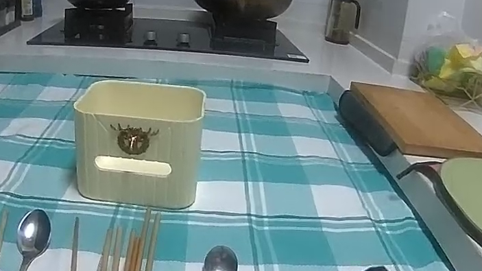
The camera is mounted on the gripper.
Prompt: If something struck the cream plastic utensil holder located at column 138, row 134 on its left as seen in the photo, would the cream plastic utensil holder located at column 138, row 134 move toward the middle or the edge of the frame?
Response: The middle

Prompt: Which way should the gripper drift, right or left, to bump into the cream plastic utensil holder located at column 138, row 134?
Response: Left

